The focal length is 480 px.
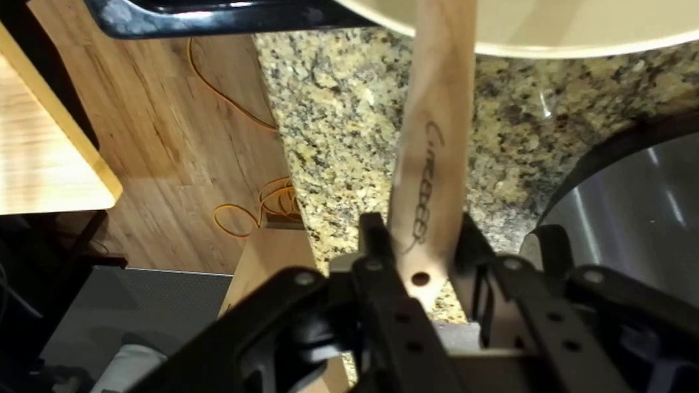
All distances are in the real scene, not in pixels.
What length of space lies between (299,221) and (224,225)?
1.137ft

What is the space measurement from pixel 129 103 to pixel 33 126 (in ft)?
4.26

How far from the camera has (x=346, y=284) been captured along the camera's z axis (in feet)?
0.42

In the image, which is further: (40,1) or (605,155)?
(40,1)

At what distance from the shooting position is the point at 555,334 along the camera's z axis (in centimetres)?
9.4

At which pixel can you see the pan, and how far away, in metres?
(632, 16), 0.180 metres

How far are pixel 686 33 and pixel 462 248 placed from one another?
109 millimetres

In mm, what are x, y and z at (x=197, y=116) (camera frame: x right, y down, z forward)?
(-498, -262, 1571)

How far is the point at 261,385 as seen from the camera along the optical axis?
99 millimetres

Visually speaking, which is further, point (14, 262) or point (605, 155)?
point (14, 262)

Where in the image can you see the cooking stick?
[437,128]

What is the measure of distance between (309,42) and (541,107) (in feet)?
0.55

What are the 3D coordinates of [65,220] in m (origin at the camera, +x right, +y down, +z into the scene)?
(-1.269, 0.109, 2.112)

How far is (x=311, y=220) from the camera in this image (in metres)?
0.47

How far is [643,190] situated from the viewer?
0.945 ft

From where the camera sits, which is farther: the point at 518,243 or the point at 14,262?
the point at 14,262

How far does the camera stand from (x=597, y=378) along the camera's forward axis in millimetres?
80

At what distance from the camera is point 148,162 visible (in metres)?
1.78

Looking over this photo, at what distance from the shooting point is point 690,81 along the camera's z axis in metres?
0.31
